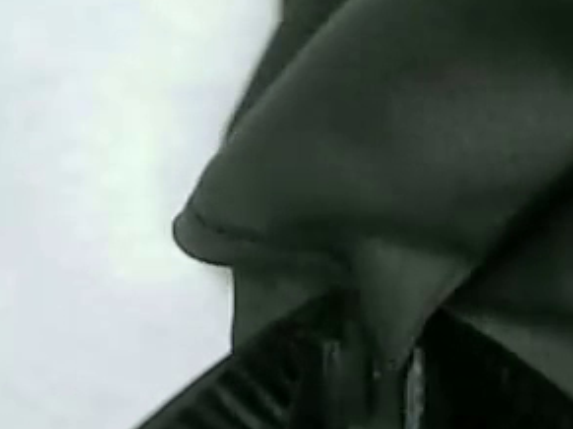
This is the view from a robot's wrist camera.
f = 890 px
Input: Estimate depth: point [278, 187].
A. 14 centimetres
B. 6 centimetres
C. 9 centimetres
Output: A. 14 centimetres
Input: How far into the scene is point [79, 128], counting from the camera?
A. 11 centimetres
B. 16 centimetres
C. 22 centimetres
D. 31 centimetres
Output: B. 16 centimetres
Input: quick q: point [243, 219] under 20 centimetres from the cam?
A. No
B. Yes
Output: B. Yes
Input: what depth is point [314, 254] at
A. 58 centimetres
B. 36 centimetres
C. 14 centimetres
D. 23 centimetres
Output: C. 14 centimetres
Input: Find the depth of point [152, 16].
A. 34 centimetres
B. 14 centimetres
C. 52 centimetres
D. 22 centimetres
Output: B. 14 centimetres
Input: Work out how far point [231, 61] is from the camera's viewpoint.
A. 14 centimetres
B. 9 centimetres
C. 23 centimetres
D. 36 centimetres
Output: A. 14 centimetres
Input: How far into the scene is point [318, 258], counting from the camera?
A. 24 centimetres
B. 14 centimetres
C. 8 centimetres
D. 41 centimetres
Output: B. 14 centimetres
